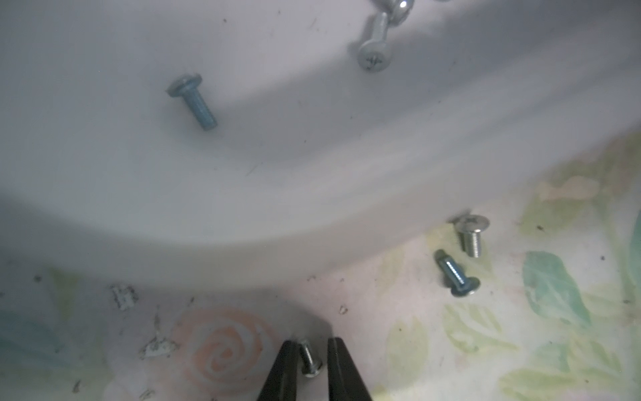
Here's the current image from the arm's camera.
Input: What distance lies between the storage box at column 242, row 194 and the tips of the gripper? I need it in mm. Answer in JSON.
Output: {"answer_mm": 64}
